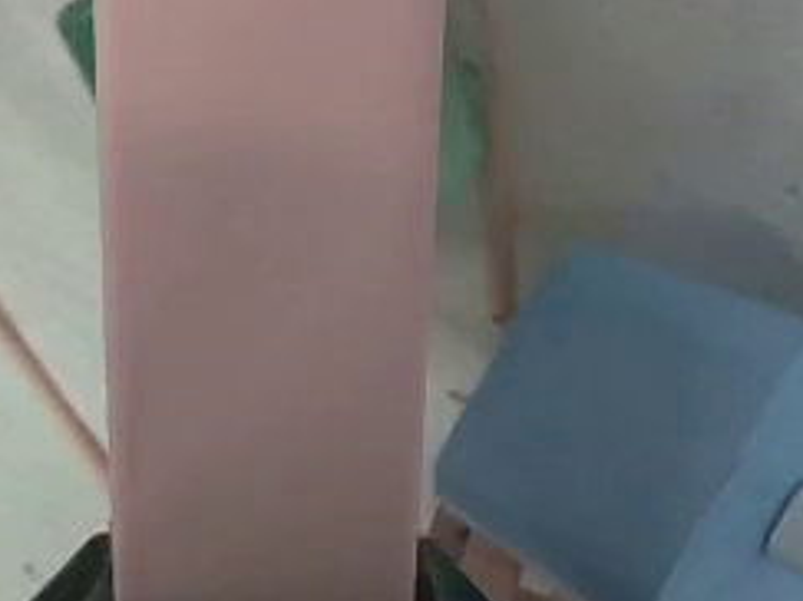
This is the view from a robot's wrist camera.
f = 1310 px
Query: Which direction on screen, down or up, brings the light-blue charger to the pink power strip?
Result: up
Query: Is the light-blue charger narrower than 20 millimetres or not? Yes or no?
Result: No.
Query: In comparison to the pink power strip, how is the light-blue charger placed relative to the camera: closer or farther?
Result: farther
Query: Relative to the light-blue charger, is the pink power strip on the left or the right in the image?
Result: left
